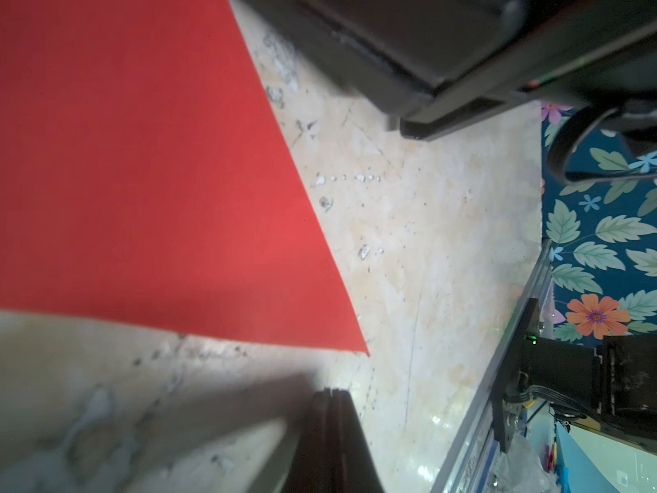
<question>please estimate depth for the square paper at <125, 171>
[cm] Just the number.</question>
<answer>5.5</answer>
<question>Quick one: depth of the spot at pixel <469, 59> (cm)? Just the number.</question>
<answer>6.3</answer>
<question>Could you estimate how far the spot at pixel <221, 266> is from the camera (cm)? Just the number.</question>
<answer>6.9</answer>
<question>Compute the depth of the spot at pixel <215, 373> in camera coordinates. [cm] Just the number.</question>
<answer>6.9</answer>
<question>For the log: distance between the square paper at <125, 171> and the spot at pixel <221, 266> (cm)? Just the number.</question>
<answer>2.7</answer>
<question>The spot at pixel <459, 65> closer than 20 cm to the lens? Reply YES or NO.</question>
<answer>YES</answer>
